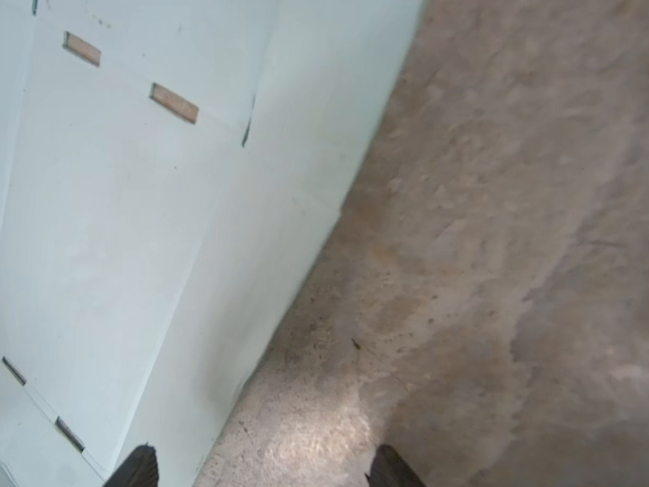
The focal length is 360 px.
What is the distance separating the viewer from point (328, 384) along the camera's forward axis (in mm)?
105

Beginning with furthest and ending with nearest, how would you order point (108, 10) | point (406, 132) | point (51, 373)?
point (51, 373) > point (108, 10) > point (406, 132)

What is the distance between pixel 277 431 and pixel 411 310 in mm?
56

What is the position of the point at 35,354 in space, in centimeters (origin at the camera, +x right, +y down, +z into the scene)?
(-13.6, 4.9, 14.4)

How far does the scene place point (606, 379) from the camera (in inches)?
3.42

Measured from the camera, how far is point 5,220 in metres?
0.141

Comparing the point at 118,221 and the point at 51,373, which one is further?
the point at 51,373

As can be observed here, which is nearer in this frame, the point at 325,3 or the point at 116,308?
the point at 325,3

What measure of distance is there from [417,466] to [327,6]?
0.114m

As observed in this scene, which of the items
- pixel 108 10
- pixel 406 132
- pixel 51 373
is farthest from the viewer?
pixel 51 373

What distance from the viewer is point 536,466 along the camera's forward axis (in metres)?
0.092

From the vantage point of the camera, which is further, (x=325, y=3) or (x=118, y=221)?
(x=118, y=221)

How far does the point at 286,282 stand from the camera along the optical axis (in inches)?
4.13

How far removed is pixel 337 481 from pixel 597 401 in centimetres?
6.7

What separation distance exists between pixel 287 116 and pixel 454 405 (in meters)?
0.082

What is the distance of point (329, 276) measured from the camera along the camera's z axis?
101mm

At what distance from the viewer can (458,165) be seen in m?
0.090

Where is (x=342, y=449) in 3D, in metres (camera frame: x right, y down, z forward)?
(0.005, 0.057, 0.106)

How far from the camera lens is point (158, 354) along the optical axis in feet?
0.401

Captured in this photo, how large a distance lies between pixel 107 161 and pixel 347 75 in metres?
0.089

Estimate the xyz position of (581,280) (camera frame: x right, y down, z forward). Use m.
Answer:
(0.052, 0.008, 0.086)

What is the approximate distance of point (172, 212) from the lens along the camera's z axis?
0.114 meters

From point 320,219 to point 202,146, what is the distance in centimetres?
4.4
